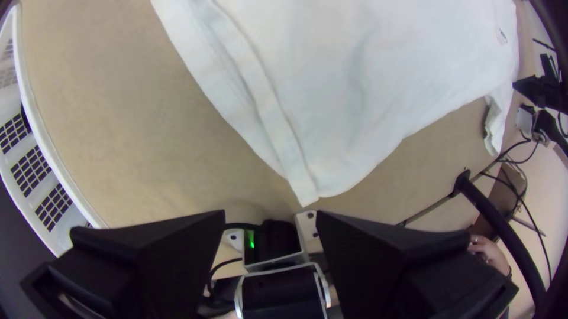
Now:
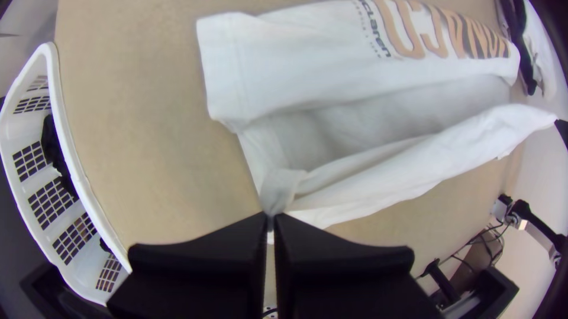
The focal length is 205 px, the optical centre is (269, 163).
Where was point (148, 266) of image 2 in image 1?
on the gripper
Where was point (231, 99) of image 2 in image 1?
out of view
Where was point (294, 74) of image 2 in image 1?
out of view
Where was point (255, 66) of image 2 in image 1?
out of view
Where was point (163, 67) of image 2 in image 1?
out of view
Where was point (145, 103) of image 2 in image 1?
out of view
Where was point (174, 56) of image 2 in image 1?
out of view
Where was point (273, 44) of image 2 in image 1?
out of view
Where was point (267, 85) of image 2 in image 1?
out of view
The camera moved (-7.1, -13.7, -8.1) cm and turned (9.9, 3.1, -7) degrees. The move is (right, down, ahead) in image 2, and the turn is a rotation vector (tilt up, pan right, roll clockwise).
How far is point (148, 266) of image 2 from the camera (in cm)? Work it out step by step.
In image 1: it moves with the camera, so can't triangulate
Depth by eye: about 4.0 cm
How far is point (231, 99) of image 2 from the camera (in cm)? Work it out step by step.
In image 1: out of view, so can't triangulate
Depth by eye: about 15.0 cm
